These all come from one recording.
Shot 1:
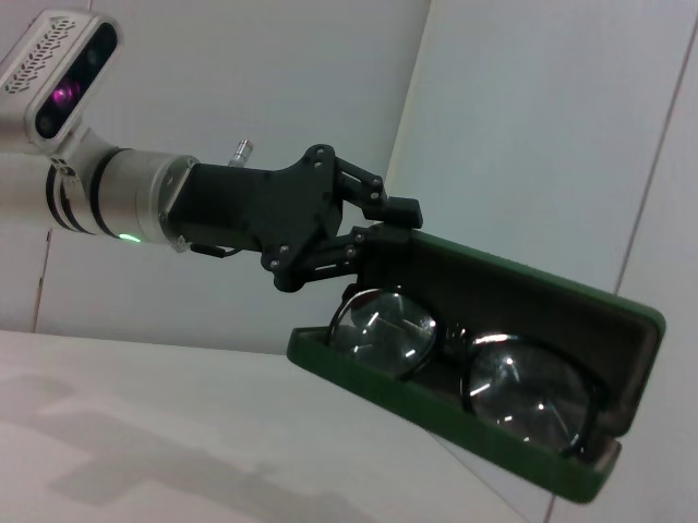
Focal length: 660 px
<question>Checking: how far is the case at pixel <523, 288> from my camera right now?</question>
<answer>31.2 centimeters or so.</answer>
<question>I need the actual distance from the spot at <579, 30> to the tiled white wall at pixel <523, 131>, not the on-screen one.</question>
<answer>Straight line: 10.3 centimeters.</answer>
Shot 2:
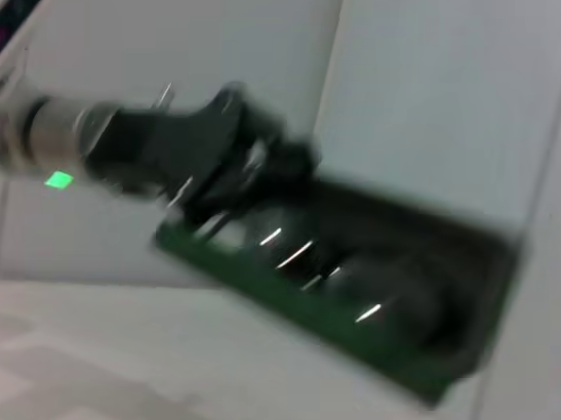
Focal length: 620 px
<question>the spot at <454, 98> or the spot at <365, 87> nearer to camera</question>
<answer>The spot at <454, 98> is nearer the lens.</answer>
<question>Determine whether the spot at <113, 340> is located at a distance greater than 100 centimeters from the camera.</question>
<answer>no</answer>
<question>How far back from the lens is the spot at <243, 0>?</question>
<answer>80.1 centimeters, roughly.</answer>
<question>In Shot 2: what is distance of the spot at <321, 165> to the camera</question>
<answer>The depth is 85.7 centimeters.</answer>
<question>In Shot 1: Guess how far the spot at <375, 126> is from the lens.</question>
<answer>The spot at <375, 126> sits about 85.5 centimeters away.</answer>
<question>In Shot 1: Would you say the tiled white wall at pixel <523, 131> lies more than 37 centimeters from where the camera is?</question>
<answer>yes</answer>
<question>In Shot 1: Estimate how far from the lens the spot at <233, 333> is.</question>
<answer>The spot at <233, 333> sits about 83.8 centimeters away.</answer>
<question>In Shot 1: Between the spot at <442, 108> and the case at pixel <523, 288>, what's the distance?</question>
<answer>Around 52.0 centimeters, point to point.</answer>
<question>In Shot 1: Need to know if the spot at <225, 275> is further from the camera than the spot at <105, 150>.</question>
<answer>yes</answer>
